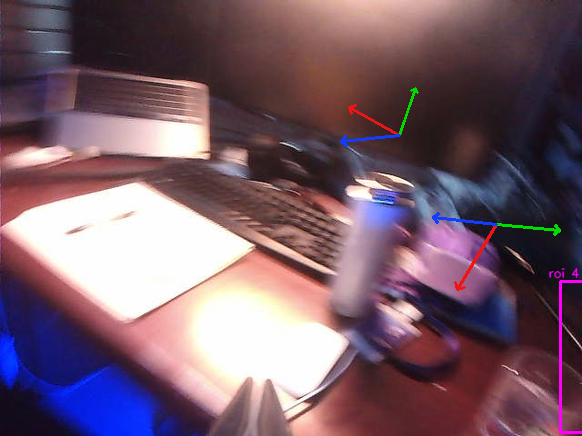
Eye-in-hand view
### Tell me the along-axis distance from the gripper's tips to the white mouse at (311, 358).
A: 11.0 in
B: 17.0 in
A

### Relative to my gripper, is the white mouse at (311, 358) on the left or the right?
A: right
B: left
A

